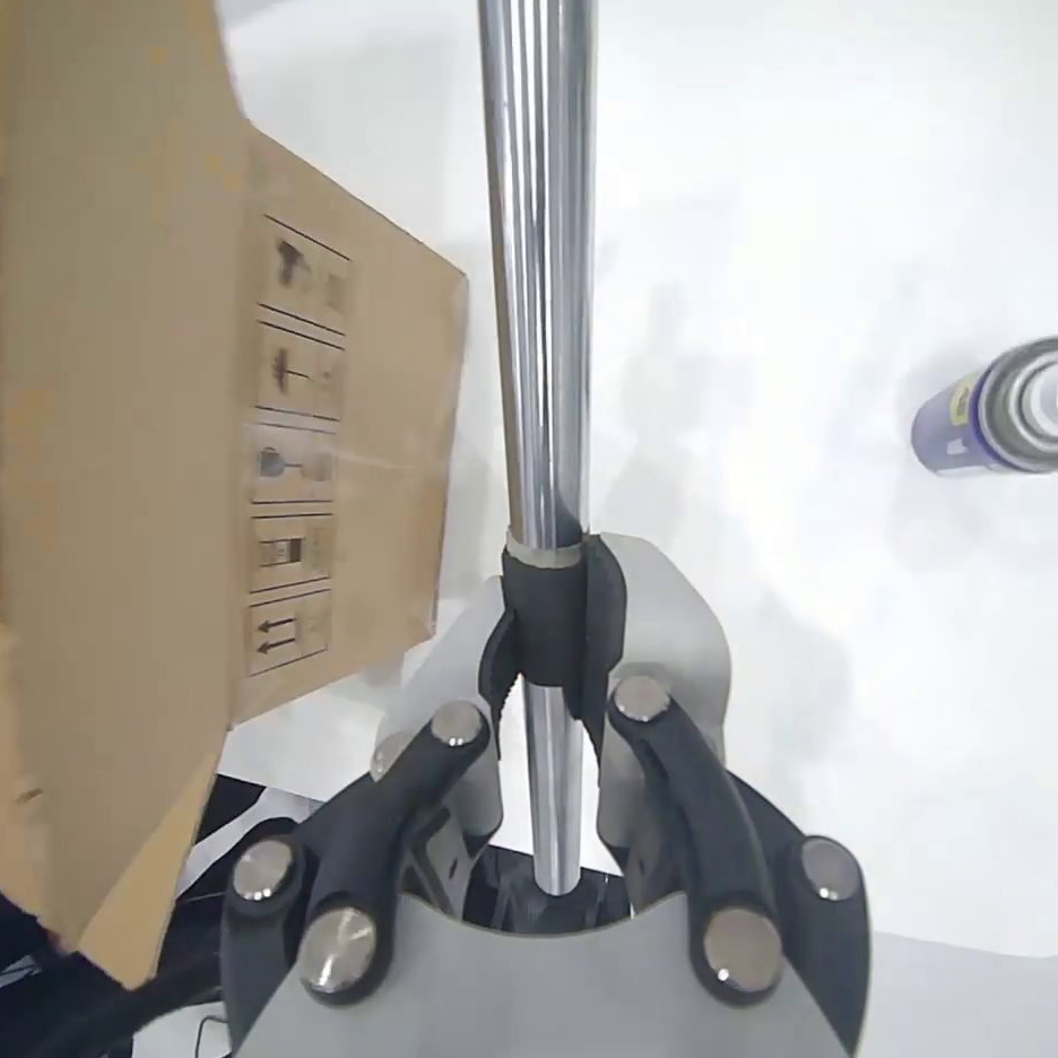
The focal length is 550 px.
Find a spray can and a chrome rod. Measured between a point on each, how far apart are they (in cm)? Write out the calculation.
Spray can: at (1014, 407), depth ≈ 17.1 cm
Chrome rod: at (531, 295), depth ≈ 8.3 cm
Difference across the image ≈ 15.1 cm
Depth difference = 17.1 − 8.3 = 8.8 cm
Total distance = √(difference across the image² + depth difference²) = √(15.1² + 8.8²) = 17.5 cm
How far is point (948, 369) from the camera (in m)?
0.260
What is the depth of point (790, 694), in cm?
30.7
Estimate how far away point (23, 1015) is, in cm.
60.3
